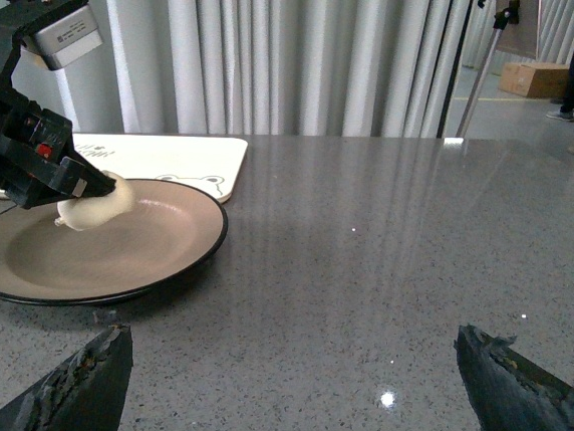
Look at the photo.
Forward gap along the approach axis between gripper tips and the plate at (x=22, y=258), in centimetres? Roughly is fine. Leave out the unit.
22

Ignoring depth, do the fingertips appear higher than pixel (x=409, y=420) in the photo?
yes

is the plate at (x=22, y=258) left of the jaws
yes

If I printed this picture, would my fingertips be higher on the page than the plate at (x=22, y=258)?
no

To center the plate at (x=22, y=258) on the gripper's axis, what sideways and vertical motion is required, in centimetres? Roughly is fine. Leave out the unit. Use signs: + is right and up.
[-21, -11]

